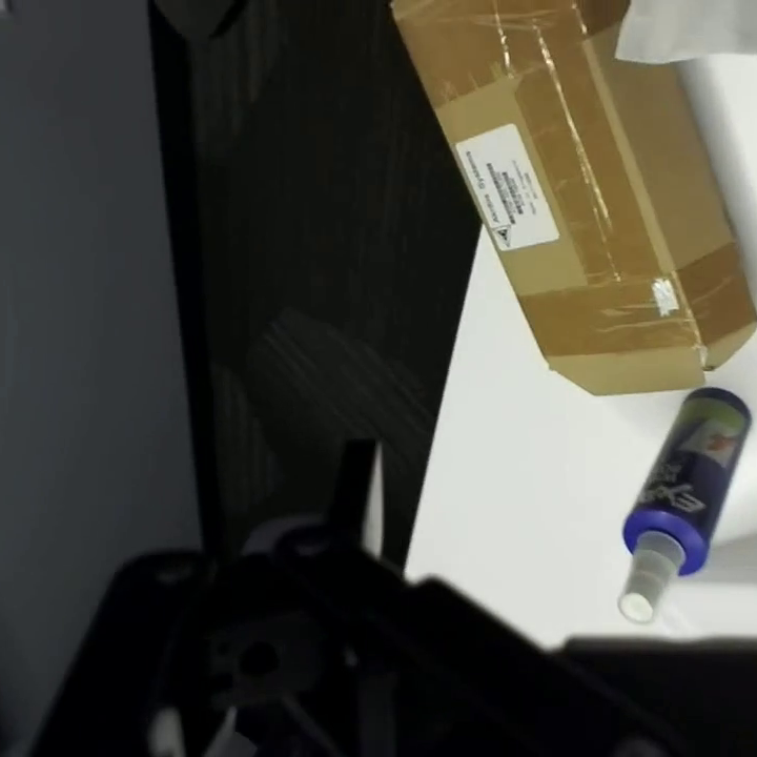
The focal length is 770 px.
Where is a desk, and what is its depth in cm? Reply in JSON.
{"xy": [497, 505], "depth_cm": 73.6}
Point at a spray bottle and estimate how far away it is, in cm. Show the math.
Location: (692, 477)
Opposite edges: (639, 493), (718, 519)
Size in pixels = √((718 - 639)² + (519 - 493)²) = 83 px
Actual size ≈ 4.8 cm
Distance from the camera = focal length · actual size / size in pixels = 770 · 4.8 / 83 = 44.5 cm
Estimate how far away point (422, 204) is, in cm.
154.3
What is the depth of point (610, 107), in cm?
41.4
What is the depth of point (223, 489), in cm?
249.6
